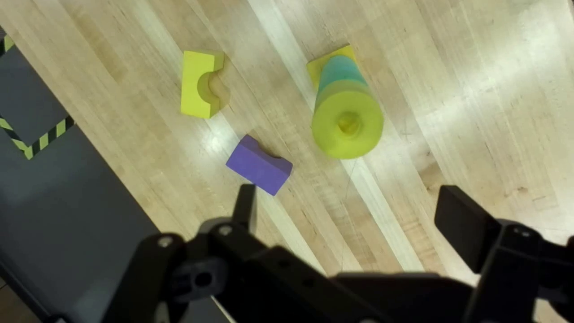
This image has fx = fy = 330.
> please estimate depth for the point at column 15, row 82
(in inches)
63 inches
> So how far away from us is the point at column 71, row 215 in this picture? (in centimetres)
187 centimetres
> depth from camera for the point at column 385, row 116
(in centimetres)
40 centimetres
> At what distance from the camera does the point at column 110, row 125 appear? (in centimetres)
47 centimetres
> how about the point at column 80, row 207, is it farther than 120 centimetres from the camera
yes
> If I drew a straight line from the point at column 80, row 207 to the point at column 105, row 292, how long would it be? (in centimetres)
61 centimetres
